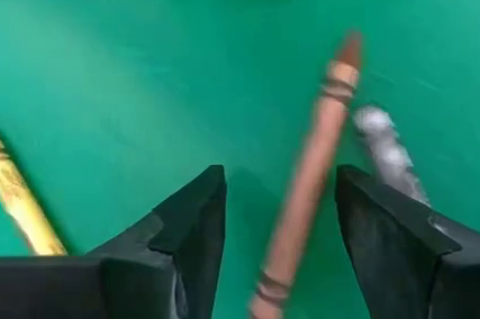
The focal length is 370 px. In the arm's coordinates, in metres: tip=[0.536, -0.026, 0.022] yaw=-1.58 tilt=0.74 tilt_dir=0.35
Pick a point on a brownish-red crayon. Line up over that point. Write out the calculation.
Brownish-red crayon: pixel (287, 245)
Where the gripper would land: (286, 187)
Gap right in the picture ≈ 0.000 m
Gap up in the picture ≈ -0.018 m
Picture right, in the arm's axes = (cos(yaw), sin(yaw)) = (cos(-1.58), sin(-1.58)) = (-0.009, -1.000)
Picture up, in the arm's axes = (-sin(yaw), cos(yaw)) = (1.000, -0.009)
Move = gap right × picture right + gap up × picture up = 0.000 × (-0.009, -1.000) + (-0.018) × (1.000, -0.009) = (-0.018, 0.000) m
Goal = tip + move = (0.536, -0.026) + (-0.018, 0.000) = (0.518, -0.026) m
Length of the move = √((-0.018)² + 0.000²) = 0.018 m
Lined up before moving (within 0.02 m)? 0.018 < 0.02, so yes
